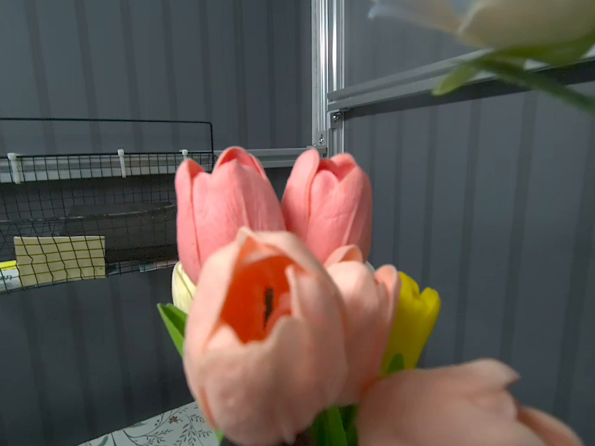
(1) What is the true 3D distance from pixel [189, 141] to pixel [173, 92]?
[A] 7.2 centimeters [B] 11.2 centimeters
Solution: [A] 7.2 centimeters
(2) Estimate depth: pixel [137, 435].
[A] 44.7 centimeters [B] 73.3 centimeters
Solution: [A] 44.7 centimeters
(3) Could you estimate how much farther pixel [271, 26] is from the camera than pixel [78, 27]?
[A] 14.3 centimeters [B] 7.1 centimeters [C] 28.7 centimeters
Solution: [A] 14.3 centimeters
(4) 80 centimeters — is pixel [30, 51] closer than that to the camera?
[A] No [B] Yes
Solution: [B] Yes
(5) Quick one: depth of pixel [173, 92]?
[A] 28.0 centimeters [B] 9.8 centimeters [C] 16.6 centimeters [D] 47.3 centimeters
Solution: [D] 47.3 centimeters
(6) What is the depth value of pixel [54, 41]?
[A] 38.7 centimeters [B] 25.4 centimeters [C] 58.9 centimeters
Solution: [A] 38.7 centimeters
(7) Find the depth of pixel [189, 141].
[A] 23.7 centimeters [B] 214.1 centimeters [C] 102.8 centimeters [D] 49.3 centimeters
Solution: [D] 49.3 centimeters
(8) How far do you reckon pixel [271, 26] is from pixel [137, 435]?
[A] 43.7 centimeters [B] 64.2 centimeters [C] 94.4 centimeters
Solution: [B] 64.2 centimeters
